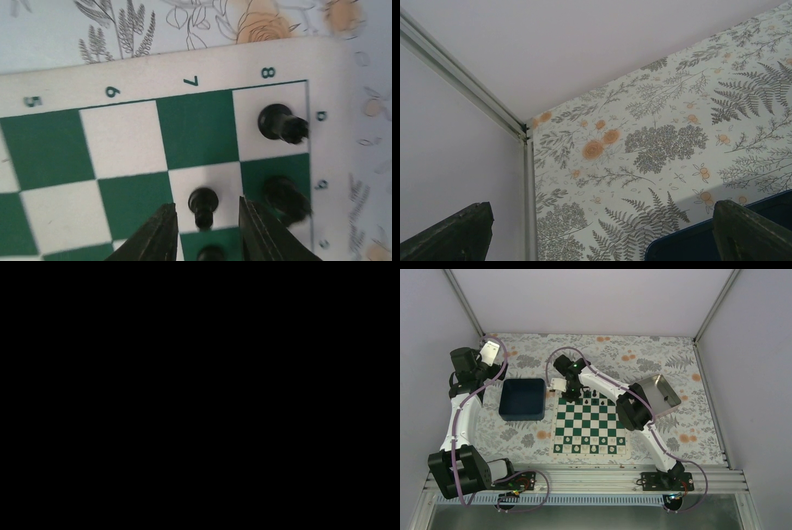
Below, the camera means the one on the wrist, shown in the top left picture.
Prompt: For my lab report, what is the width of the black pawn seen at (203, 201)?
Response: My estimate is 1.4 centimeters.

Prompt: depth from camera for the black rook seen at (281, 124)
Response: Looks like 9.4 centimeters.

